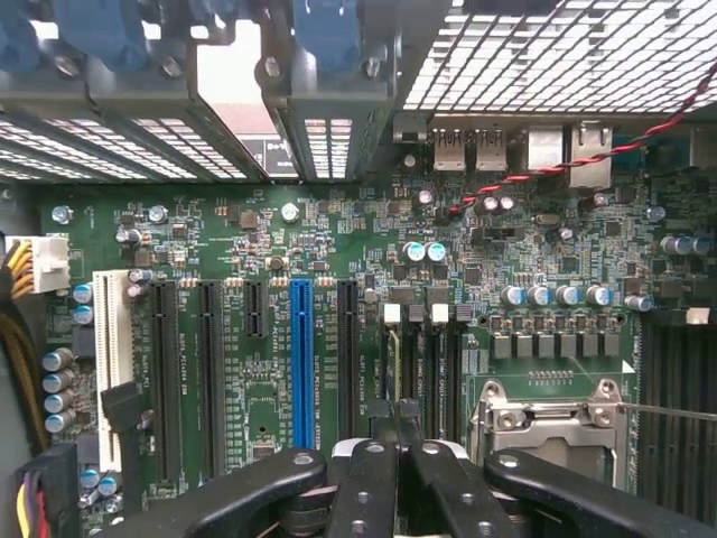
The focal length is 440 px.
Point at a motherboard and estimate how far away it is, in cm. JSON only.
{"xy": [272, 308], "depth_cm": 20.1}
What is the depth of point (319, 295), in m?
0.202
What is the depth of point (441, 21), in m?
0.099
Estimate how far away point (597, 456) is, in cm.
20.9
